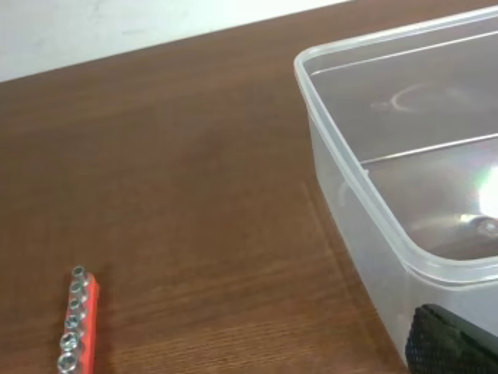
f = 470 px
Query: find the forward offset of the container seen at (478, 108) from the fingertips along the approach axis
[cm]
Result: The container: 24.0 centimetres.
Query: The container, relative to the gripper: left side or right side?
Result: That's right.
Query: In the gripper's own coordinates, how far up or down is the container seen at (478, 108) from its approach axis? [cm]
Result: Move 3.3 centimetres down.
